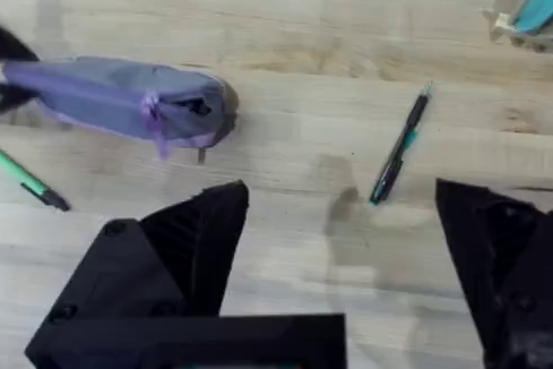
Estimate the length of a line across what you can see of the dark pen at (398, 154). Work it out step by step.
True size ≈ 14.3 cm
Opposite edges: (375, 204), (431, 87)
Apparent size = √((431 - 375)² + (204 - 87)²) = 130 px
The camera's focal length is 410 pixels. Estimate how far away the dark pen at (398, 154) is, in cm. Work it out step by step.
Distance from the camera = focal length × true size / apparent size = 410 × 14.3 / 130 = 45.1 cm
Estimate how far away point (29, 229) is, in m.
0.474
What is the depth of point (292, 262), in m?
0.446
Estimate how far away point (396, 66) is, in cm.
46.0
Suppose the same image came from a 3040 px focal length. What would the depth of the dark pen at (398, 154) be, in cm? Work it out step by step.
Distance from the camera = focal length × true size / apparent size = 3040 × 14.3 / 130 = 334.4 cm
